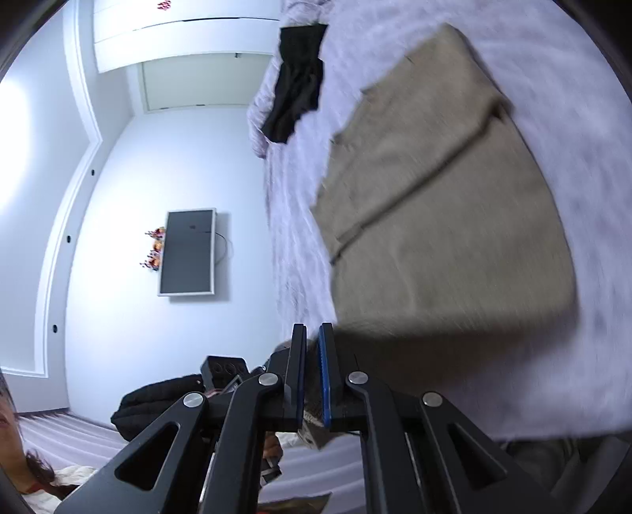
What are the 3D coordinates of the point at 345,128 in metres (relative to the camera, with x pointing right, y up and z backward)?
(0.065, 0.261, -0.393)

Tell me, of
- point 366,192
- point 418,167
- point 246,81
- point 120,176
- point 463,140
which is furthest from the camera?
point 246,81

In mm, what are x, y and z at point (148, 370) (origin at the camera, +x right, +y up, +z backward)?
(-1184, -733, -1399)

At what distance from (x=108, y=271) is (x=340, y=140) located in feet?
6.812

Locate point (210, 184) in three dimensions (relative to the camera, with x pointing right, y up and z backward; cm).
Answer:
(-91.3, 78.9, -201.3)

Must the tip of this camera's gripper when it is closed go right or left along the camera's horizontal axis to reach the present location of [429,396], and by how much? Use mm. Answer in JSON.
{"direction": "right", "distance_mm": 39}

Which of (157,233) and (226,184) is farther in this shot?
(226,184)

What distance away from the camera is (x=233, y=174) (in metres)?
2.100

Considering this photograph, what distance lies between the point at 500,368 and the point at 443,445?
151mm

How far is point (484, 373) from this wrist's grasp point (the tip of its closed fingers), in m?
0.155

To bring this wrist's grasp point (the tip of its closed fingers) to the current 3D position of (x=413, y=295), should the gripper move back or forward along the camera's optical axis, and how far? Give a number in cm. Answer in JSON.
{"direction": "forward", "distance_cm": 12.0}

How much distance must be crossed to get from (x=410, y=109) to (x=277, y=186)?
2.518ft

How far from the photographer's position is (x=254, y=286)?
5.953 ft

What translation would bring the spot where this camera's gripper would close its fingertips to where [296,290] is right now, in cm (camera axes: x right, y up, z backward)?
(-4.0, -2.3, -57.6)

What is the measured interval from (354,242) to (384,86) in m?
0.254

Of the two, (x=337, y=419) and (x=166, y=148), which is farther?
(x=166, y=148)

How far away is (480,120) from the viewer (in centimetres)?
14.5

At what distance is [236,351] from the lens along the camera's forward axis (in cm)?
163.0

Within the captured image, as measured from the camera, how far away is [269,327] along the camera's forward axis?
174.2 cm

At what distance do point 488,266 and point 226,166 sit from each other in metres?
2.394

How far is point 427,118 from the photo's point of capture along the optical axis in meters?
0.210

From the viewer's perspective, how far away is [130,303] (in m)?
1.515

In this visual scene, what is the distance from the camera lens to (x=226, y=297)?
5.697ft

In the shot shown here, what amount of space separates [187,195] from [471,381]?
227.7cm

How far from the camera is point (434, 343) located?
0.209 metres

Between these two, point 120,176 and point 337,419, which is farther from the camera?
point 120,176

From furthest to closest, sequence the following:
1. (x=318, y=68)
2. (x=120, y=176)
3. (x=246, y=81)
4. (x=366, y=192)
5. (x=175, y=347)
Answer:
(x=246, y=81)
(x=120, y=176)
(x=175, y=347)
(x=318, y=68)
(x=366, y=192)
